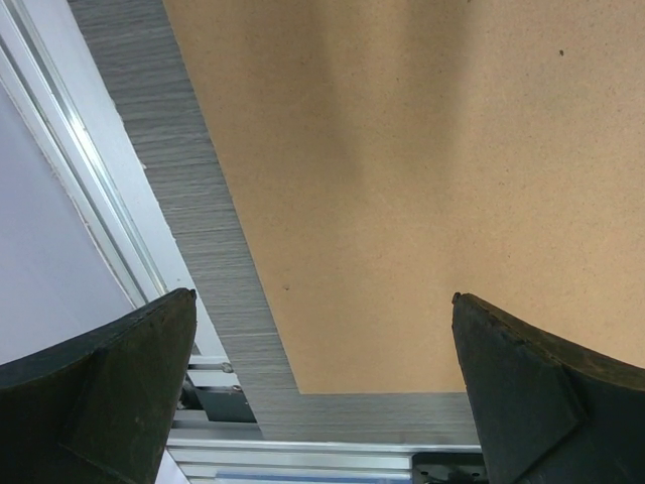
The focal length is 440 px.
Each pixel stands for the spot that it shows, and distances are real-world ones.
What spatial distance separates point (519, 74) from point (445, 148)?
0.039m

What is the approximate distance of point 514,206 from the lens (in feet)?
0.643

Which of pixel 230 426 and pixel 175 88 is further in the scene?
pixel 230 426

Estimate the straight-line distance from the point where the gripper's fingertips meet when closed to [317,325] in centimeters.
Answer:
11.4

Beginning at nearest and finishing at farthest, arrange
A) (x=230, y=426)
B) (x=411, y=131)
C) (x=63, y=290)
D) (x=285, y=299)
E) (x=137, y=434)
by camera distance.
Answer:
1. (x=137, y=434)
2. (x=411, y=131)
3. (x=285, y=299)
4. (x=63, y=290)
5. (x=230, y=426)

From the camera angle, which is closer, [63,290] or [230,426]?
[63,290]

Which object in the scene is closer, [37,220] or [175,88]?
[175,88]

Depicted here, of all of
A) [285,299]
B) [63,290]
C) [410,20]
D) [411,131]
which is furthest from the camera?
[63,290]

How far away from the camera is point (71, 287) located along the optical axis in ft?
0.939

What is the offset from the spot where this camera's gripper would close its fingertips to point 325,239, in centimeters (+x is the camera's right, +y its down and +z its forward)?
(0.1, -2.0, 7.0)

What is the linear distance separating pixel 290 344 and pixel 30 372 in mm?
203

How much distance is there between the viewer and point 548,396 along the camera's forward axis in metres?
0.083

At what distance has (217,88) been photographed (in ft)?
0.582

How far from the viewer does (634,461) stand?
2.39 inches

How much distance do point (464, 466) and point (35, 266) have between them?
342 mm

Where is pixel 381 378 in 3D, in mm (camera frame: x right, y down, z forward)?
(39, 91, 287)

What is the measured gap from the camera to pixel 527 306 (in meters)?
0.233

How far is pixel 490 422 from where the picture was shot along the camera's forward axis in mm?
114

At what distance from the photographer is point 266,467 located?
0.394m

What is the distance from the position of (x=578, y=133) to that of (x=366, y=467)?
320mm

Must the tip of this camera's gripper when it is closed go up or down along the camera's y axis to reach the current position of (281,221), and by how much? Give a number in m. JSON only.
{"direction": "up", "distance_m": 0.029}

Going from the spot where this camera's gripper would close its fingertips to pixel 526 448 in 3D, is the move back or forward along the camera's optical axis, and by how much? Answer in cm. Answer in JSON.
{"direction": "back", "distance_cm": 5.7}

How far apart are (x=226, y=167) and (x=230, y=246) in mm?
48

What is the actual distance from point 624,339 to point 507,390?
18.9 centimetres

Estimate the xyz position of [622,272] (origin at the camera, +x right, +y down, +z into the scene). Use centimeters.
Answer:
(15.0, 1.5, 21.3)

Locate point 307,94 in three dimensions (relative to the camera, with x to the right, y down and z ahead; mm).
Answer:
(-6, -59, 175)

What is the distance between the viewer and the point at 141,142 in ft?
0.652
